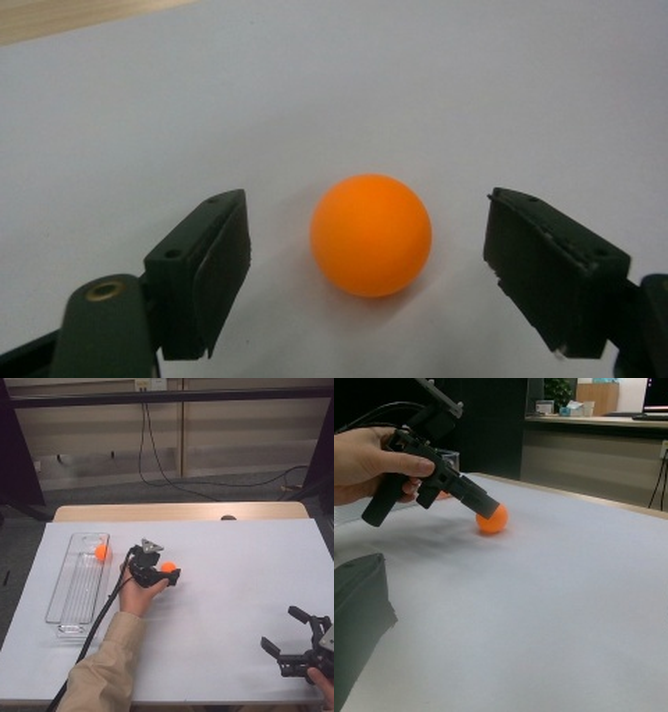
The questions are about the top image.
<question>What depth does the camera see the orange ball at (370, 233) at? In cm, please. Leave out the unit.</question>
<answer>10.0</answer>
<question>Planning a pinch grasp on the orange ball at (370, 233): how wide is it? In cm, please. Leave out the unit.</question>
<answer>3.7</answer>
